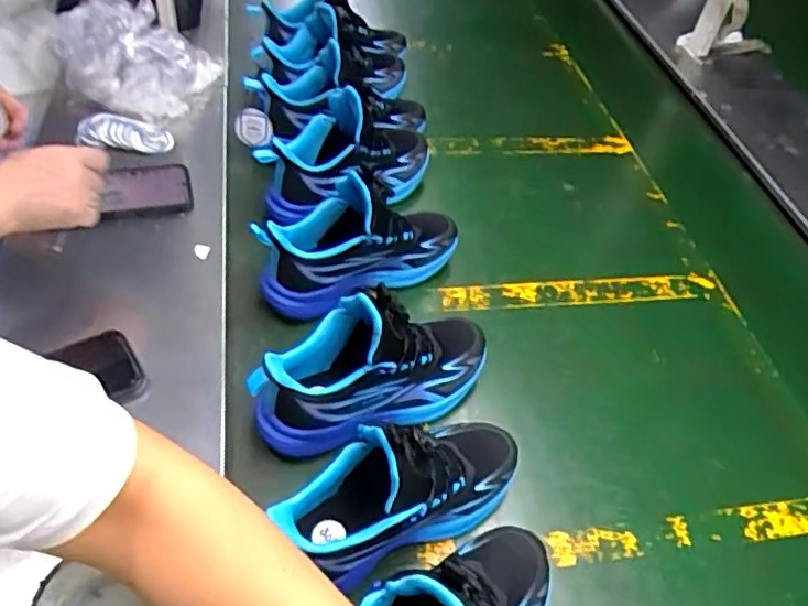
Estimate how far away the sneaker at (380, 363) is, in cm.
61.2
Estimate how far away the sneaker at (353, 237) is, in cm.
72.0
